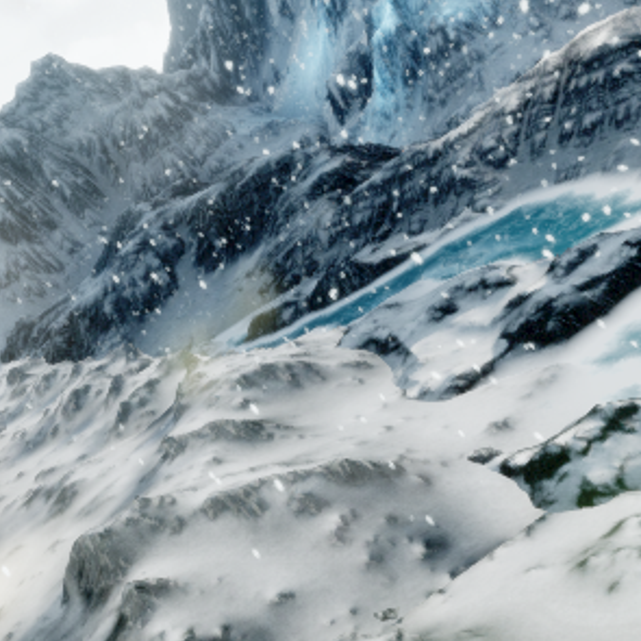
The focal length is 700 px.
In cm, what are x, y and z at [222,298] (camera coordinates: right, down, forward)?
(-257, -48, 1819)

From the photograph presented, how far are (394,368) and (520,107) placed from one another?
7.58 metres

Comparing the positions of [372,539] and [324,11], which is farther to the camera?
[324,11]

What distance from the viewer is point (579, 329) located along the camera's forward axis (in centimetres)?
787

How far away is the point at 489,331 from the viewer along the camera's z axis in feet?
29.2

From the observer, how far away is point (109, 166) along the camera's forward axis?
3676 cm

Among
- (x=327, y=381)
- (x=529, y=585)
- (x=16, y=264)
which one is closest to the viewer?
(x=529, y=585)

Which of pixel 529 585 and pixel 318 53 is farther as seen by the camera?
pixel 318 53

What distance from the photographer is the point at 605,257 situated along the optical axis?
8.52m

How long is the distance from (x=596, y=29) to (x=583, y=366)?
9297 millimetres

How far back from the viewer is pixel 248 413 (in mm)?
9218

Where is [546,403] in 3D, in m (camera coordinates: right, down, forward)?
(2.28, 0.87, 7.08)

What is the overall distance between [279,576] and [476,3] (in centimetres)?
2255

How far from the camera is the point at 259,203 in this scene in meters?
19.7

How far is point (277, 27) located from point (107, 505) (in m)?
40.1

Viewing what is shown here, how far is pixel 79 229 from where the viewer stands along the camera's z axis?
3483 cm

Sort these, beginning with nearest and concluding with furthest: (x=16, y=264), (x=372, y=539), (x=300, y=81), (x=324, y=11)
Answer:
(x=372, y=539) → (x=16, y=264) → (x=324, y=11) → (x=300, y=81)

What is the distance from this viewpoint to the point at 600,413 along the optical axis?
19.6 feet

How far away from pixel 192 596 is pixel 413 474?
2310 mm

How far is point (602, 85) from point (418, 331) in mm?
6247

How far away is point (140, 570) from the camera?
6.18m

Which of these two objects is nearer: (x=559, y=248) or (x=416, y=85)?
(x=559, y=248)

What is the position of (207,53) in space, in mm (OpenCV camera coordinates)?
(-7871, -18021, 50035)
